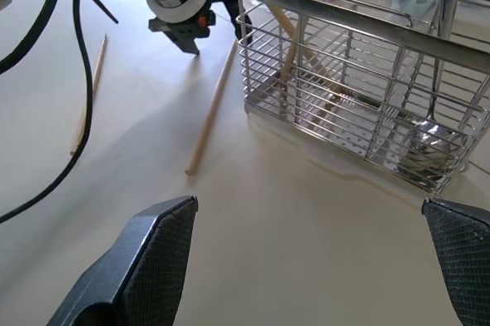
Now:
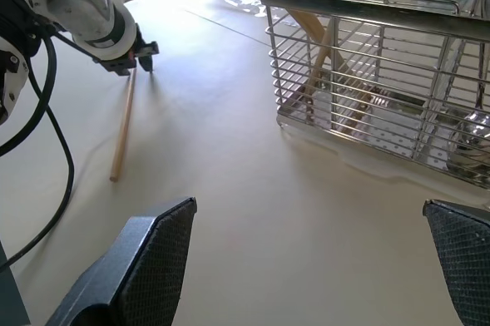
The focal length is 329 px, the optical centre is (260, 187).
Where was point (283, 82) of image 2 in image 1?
[251, 72]
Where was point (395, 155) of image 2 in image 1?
[352, 154]
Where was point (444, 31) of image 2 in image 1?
[398, 41]
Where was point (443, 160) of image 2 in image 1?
[395, 163]
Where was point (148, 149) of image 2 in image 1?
[111, 126]
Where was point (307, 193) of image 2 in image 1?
[265, 183]
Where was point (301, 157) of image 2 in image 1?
[263, 148]
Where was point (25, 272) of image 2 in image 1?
out of view
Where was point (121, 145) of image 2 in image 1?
[82, 120]
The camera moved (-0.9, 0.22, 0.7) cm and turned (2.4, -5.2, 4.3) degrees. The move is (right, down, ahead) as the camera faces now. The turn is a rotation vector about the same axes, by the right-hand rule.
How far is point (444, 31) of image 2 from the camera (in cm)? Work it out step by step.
In image 1: (398, 41)
Lens distortion: small
Corrected for the turn = (398, 41) rotated by (-2.4, 5.2, -4.3) degrees = (420, 40)
Disparity in x = 420 - 444 = -24 px
Pixels from centre = 420 - 260 = 160 px
Depth = (focal length · move right - pixels from centre · move ahead) / disparity = (329 · (-0.9) - 160 · 0.7) / (-24) = (-296.1 - 112) / (-24) = -408.1 / (-24) = 17.0 cm
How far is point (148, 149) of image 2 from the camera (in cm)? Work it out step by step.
In image 1: (111, 126)
Lens distortion: small
Corrected for the turn = (111, 126) rotated by (-2.4, 5.2, -4.3) degrees = (143, 152)
Disparity in x = 143 - 148 = -5 px, too small to triangulate
Estimated depth ≈ 36.3 cm
